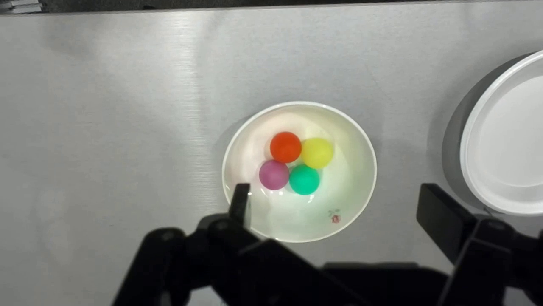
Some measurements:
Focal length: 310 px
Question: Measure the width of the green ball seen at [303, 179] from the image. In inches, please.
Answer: 1.5 inches

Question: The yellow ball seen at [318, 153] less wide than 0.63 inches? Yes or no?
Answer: no

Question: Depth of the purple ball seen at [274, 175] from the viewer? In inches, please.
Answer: 15.3 inches

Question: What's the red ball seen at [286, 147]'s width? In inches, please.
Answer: 1.5 inches

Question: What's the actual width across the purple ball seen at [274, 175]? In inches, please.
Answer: 1.5 inches

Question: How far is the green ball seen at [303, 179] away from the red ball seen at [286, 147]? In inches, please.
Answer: 1.9 inches

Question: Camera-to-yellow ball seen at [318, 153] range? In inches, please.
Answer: 14.8 inches

